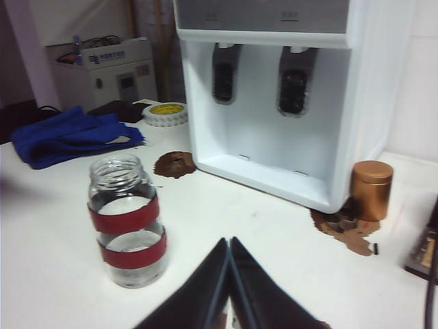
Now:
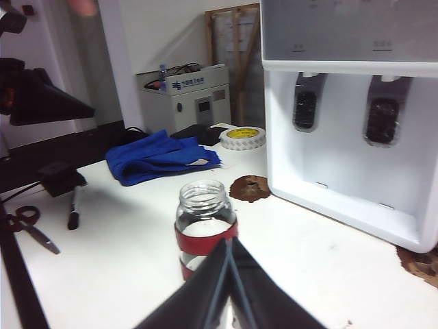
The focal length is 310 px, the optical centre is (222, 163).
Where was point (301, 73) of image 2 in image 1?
[217, 44]
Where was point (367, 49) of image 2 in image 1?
[276, 20]
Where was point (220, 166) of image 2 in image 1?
[143, 143]
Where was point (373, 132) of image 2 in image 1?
[285, 103]
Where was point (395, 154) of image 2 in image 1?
[306, 123]
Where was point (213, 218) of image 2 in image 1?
[130, 195]
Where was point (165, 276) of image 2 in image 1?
[84, 261]
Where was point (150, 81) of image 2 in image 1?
[63, 55]
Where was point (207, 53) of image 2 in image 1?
[127, 25]
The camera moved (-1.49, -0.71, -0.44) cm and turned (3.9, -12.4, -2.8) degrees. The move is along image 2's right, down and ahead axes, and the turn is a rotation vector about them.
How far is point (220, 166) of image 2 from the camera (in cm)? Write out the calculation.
In image 1: (143, 143)
Lens distortion: small
Without the rotation = (143, 143) rotated by (-3.9, 12.4, 2.8) degrees = (212, 162)
Shift in x = 212 - 220 = -8 px, too small to triangulate
Depth by eye ≈ 68.4 cm
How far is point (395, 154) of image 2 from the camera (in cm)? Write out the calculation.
In image 1: (306, 123)
Lens distortion: small
Without the rotation = (306, 123) rotated by (-3.9, 12.4, 2.8) degrees = (385, 148)
Shift in x = 385 - 395 = -10 px
Pixels from centre = 385 - 222 = 163 px
Depth = (focal length · move right - pixels from centre · move ahead) / shift = (310 · (-1.49) - 163 · (-0.44)) / (-10) = (-461.9 - (-71.72)) / (-10) = -390.18 / (-10) = 39.0 cm
